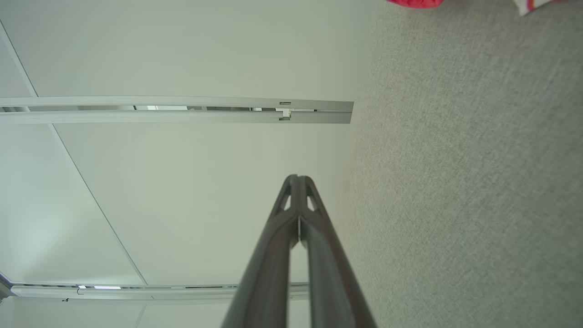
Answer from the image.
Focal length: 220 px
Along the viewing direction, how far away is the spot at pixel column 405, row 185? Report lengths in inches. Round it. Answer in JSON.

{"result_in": 9}

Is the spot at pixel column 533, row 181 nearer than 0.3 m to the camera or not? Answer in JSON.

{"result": true}

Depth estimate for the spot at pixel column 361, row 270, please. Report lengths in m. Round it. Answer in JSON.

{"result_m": 0.34}

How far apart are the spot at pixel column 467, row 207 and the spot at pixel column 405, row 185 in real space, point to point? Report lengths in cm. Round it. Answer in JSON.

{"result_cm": 7}

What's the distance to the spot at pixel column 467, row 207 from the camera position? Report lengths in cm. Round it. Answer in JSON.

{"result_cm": 15}

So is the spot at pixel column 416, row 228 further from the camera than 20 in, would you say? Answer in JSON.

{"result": false}

